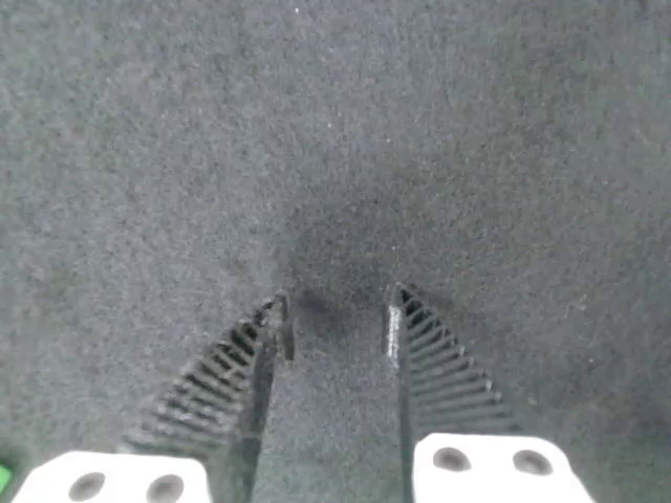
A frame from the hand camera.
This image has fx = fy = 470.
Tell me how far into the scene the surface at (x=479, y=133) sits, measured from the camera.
12.2 cm
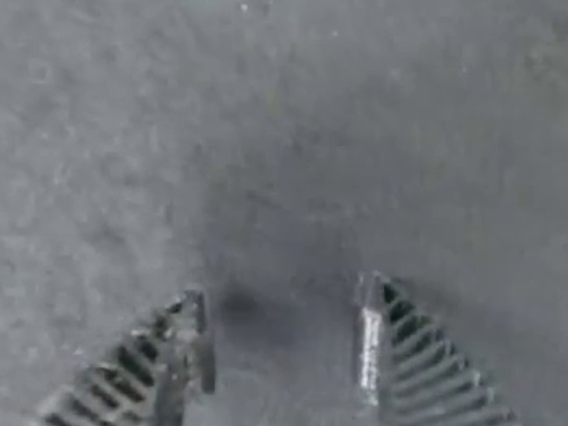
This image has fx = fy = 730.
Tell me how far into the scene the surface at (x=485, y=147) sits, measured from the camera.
12.4 cm
